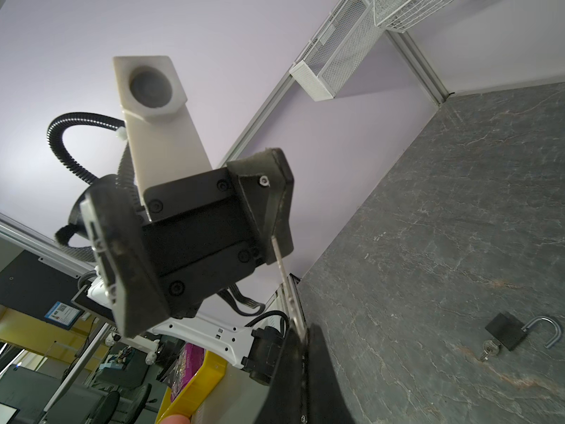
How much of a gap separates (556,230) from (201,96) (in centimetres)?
74.2

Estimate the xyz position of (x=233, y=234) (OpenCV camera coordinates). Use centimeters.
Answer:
(-3.2, 1.4, 16.1)

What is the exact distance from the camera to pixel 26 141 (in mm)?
631

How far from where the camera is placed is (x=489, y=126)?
471mm

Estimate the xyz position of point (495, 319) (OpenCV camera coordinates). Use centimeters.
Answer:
(28.0, 13.3, 29.3)

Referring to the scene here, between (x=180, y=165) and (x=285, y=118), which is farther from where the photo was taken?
(x=285, y=118)

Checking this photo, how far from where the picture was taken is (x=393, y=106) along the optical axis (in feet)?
2.297

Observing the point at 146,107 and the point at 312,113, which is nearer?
the point at 146,107

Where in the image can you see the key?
(283, 273)

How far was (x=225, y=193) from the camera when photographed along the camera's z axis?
15.8 centimetres

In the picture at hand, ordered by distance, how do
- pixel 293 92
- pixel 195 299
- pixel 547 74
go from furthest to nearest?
pixel 293 92, pixel 547 74, pixel 195 299

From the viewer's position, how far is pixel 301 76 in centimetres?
57.2

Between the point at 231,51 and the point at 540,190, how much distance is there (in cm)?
69.4

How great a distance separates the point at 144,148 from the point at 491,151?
58.3 centimetres

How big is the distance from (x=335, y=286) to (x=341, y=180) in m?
0.313

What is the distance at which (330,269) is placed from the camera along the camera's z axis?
0.665 metres

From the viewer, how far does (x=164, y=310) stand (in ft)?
0.372

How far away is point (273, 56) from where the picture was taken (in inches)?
24.44
